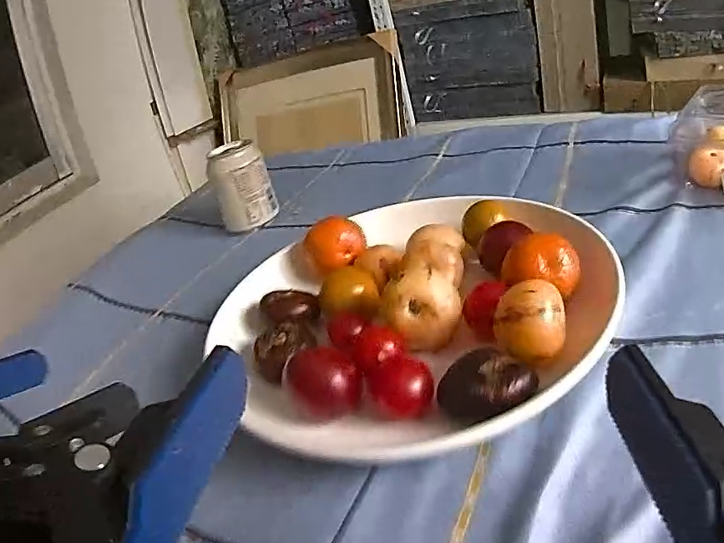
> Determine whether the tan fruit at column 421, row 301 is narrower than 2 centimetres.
No
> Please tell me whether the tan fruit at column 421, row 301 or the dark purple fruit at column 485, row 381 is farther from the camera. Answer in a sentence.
I'd go with the tan fruit.
